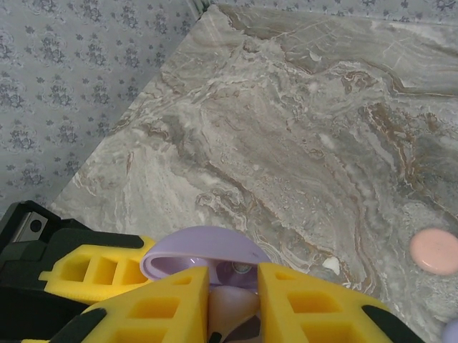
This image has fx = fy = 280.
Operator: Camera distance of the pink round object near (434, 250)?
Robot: About 299mm
